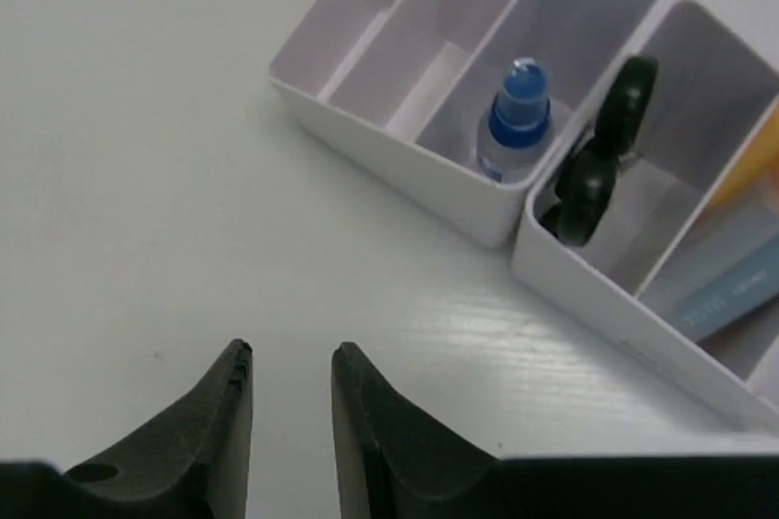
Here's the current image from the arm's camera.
For someone facing the lens head-on, which arm, right or left, would have to reach across their body to touch the blue-capped bottle @ (513, 118)? Answer: Right
If I rotate the picture 90 degrees clockwise, is the gripper below or above the blue-capped bottle @ (513, 118)? Answer: Above
